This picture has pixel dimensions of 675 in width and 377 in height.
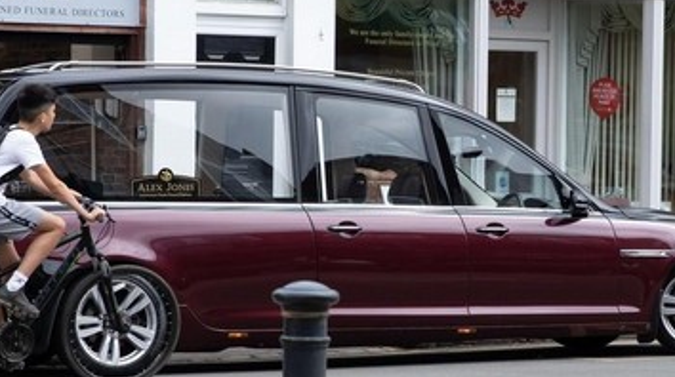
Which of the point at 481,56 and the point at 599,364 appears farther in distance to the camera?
the point at 481,56

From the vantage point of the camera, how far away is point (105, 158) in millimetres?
14415

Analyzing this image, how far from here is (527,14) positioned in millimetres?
23555

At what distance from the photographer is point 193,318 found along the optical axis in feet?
47.3

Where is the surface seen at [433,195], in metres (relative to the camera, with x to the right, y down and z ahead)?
(0.62, 0.04, 15.38)

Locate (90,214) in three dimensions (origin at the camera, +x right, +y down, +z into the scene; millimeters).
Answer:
(-1400, 146, 13601)

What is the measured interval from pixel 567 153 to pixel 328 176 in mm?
9049

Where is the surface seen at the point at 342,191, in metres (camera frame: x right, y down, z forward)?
(0.03, 0.02, 15.10)

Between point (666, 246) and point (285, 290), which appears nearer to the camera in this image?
point (285, 290)

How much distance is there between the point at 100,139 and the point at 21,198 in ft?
2.05

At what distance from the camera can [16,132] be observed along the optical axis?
530 inches

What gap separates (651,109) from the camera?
23.5 metres

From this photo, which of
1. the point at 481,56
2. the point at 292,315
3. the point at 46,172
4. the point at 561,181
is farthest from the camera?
the point at 481,56

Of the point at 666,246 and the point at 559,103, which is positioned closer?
the point at 666,246

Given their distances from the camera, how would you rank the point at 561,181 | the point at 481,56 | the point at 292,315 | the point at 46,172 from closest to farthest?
the point at 292,315
the point at 46,172
the point at 561,181
the point at 481,56

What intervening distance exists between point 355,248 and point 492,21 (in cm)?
874

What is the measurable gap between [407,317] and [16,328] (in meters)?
2.73

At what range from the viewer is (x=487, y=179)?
15638 mm

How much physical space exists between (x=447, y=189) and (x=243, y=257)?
159 cm

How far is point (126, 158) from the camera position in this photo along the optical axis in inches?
568

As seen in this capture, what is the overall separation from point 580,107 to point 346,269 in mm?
9467

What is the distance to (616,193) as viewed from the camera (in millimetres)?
23910

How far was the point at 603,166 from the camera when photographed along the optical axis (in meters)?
23.9
